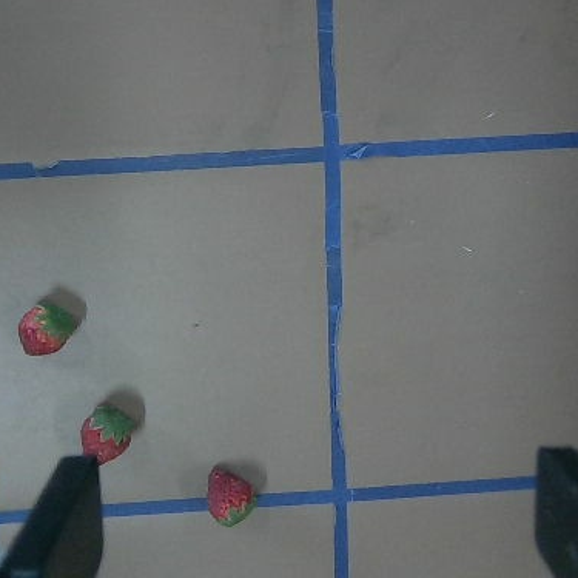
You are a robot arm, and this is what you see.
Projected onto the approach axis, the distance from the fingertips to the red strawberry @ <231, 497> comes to 0.29 m.
